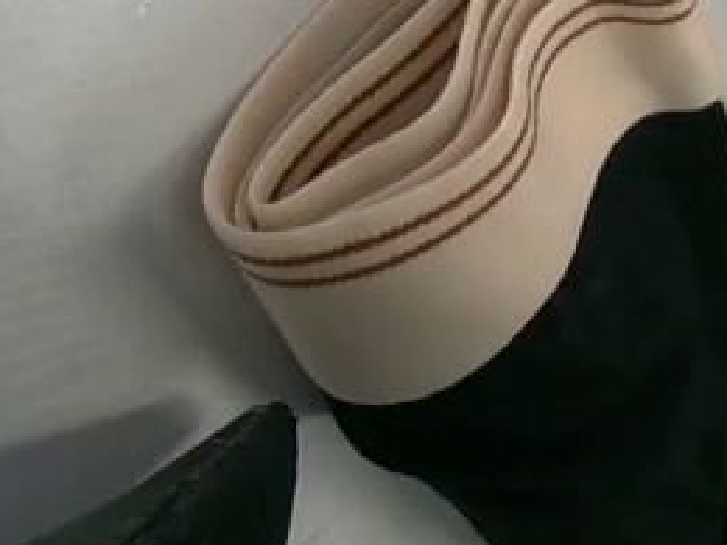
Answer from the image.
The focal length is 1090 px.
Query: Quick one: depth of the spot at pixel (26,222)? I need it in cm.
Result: 14.1 cm
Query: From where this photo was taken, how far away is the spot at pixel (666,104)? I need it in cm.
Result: 16.3 cm
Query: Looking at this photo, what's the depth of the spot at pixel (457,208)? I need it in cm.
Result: 13.9 cm
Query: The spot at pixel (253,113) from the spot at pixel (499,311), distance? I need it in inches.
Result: 1.7 in
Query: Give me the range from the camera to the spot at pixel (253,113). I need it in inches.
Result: 6.1 in
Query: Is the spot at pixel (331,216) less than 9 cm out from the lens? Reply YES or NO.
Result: NO
